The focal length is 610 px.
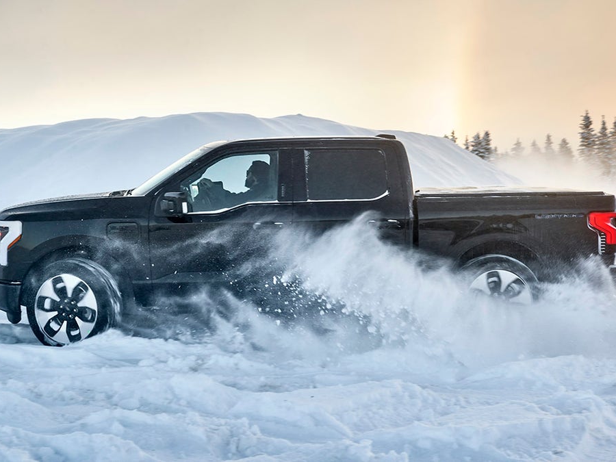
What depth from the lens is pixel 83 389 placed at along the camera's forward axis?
152 inches

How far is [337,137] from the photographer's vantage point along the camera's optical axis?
5.35m

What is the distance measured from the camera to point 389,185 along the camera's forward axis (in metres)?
5.15

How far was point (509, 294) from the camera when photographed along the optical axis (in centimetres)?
506

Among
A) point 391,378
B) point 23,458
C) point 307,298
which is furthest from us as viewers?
point 307,298

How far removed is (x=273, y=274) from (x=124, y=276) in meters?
1.25

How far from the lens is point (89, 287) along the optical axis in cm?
493

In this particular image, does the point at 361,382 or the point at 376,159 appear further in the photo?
the point at 376,159

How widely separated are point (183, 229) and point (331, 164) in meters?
1.35

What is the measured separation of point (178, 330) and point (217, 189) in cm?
129

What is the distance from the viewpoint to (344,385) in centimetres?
396

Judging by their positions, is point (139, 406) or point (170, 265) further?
point (170, 265)

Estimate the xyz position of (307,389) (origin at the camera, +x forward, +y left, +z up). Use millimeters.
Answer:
(3912, 2, -1022)

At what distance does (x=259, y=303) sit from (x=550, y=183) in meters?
81.3

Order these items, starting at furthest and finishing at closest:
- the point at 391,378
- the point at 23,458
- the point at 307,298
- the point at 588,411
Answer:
the point at 307,298
the point at 391,378
the point at 588,411
the point at 23,458

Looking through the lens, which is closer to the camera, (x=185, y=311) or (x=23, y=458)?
(x=23, y=458)

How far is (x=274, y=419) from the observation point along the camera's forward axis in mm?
3387

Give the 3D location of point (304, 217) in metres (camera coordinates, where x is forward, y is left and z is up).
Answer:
(5.00, 0.03, 0.11)

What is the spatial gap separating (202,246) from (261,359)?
3.49 ft

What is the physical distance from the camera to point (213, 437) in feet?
10.3

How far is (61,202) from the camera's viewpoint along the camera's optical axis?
516 centimetres

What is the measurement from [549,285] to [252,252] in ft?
8.20

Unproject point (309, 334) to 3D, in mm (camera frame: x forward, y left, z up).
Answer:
(5121, -8, -871)
